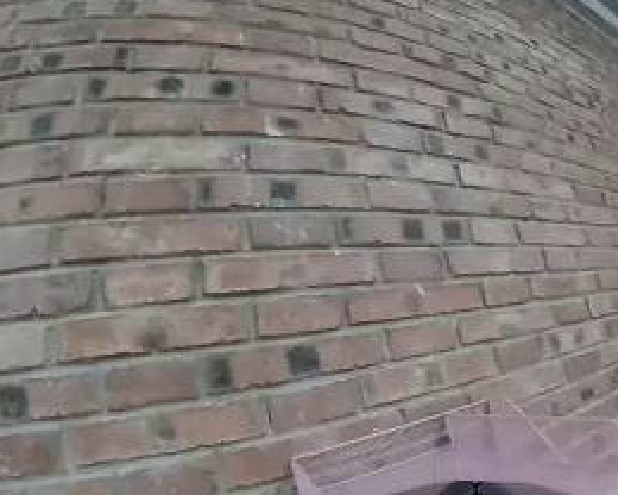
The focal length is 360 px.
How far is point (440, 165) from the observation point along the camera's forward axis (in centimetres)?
63.1

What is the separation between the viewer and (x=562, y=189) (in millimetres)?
699

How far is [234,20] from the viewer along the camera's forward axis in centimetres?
64.4

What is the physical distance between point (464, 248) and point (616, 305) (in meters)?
0.47

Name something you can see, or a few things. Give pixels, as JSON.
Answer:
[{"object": "organizer", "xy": [547, 455]}]

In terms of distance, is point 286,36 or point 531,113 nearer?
point 286,36

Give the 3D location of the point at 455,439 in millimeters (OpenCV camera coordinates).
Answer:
(194, 283, 451)

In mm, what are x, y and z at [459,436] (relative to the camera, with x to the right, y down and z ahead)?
(201, 280, 449)

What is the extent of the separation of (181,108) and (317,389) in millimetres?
442

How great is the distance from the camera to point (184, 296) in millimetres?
476

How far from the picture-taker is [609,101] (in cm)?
93.2

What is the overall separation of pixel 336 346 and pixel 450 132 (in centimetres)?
46.6

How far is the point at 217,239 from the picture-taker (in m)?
0.51

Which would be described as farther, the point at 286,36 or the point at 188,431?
the point at 286,36

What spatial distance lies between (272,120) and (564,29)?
1.17 meters

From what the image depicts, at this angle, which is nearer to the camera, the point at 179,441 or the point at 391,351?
the point at 179,441

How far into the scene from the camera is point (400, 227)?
569mm

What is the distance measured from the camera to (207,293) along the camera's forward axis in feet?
1.58
